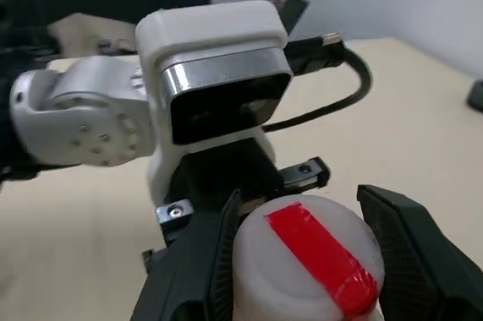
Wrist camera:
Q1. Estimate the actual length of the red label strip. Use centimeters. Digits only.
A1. 3.0

